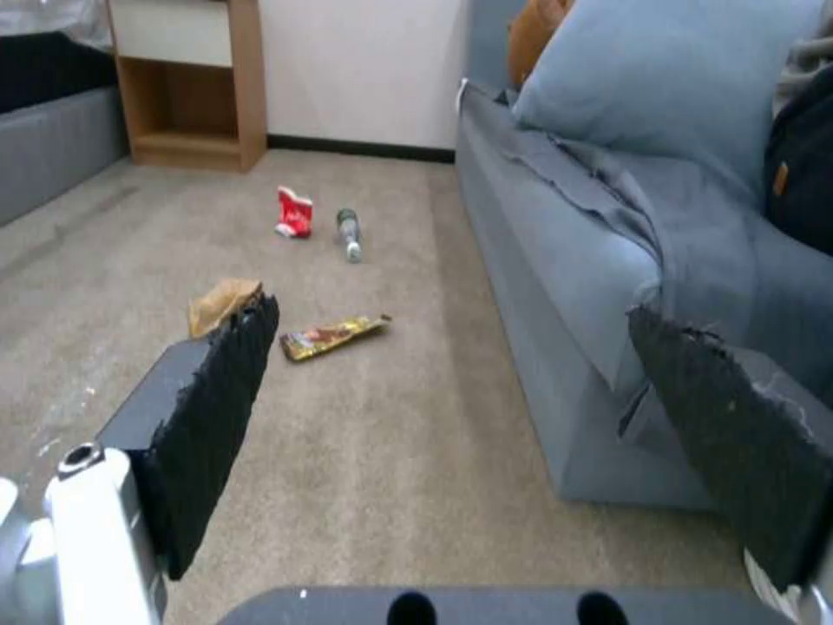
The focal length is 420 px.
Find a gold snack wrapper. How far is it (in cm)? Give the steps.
Pixel: (299, 345)
Endpoints: (283, 349), (387, 325)
Apparent span = sqrt((387 - 283)^2 + (349 - 325)^2) = 107 px
True span ≈ 22.0 cm
Distance = focal length * true span / apparent span = 420 * 22.0 / 107 = 86.4 cm
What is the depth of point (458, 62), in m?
1.761
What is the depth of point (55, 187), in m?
1.213
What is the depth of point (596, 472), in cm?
58.3
